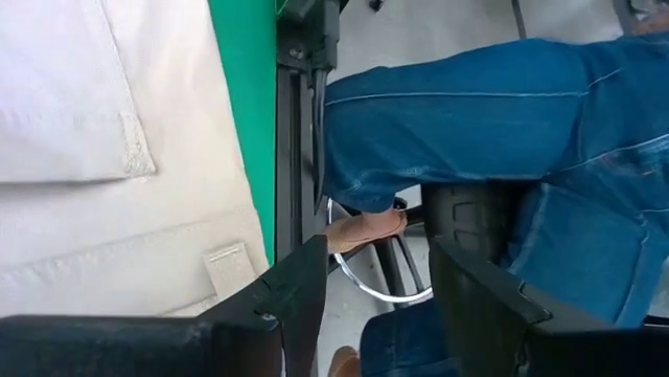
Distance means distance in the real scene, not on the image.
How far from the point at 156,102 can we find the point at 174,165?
0.100ft

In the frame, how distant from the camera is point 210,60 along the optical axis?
0.168 meters

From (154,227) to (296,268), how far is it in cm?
8.8

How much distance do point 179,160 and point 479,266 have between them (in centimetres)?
12.9

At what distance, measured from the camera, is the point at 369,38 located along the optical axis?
1.371 metres

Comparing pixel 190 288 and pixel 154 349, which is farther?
pixel 190 288

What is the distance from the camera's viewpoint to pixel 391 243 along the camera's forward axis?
104.6cm

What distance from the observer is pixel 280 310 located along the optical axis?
0.199 feet

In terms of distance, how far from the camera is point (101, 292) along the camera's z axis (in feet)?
0.415

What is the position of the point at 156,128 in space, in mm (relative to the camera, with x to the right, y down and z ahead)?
(-80, -28, 148)

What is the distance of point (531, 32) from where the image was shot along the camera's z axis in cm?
195.8

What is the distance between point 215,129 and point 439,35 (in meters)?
1.678

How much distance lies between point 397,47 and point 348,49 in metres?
0.254

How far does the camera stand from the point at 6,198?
0.118 metres

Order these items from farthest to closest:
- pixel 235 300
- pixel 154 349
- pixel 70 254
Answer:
pixel 70 254 → pixel 235 300 → pixel 154 349

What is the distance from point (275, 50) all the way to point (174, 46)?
0.052m

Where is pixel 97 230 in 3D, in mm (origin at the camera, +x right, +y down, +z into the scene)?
(-92, 15, 129)

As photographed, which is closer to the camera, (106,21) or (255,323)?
(255,323)

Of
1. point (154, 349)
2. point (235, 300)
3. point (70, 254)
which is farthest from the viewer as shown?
point (70, 254)

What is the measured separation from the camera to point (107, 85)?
141mm

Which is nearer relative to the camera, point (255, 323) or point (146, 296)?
point (255, 323)

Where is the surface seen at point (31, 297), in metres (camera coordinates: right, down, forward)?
(-0.107, 0.037, 0.117)

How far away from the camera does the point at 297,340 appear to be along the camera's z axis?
0.226 feet
